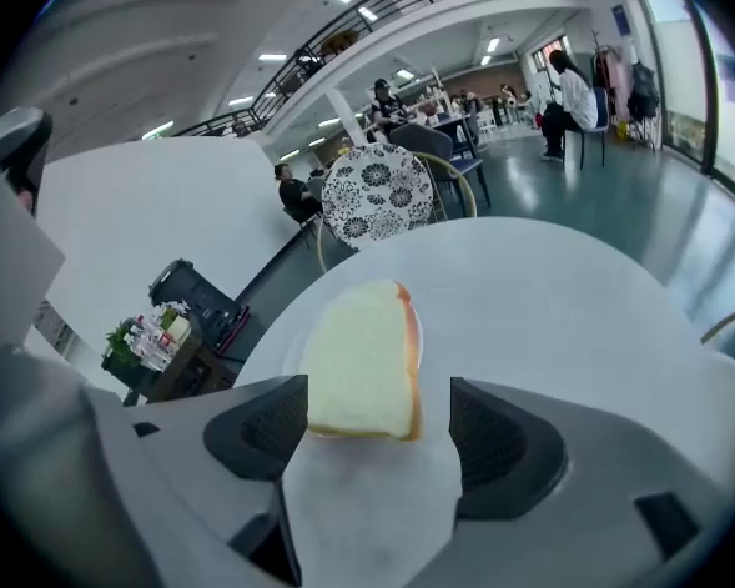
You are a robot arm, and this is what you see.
Work out how far the surface at (501, 235) is from the camera's viewpoint. Reply in plain English.
Its depth is about 18.8 cm.
Work out how far the surface at (373, 186) is from the camera's viewpoint. Reply in plain English.
Its depth is about 62.2 cm.
Work out how far the surface at (540, 217) is from the camera's viewpoint. Reply in plain English.
Its depth is about 102.4 cm.
Work out how far the surface at (231, 132) is from the camera's viewpoint. Reply in plain English.
Its depth is about 313.7 cm.
Work out how far the surface at (300, 264) is from the camera's viewpoint. Reply in plain English.
Its depth is about 258.4 cm.
Work out how far the surface at (347, 196) is from the camera's viewpoint. Reply in plain English.
Its depth is about 64.1 cm.
Let me know the depth of the surface at (315, 226). Reply in plain English.
The depth is 320.0 cm.
Measure the straight-line distance from the surface at (231, 132) to the surface at (540, 217). Reply in plain English.
My estimate is 611.8 cm.
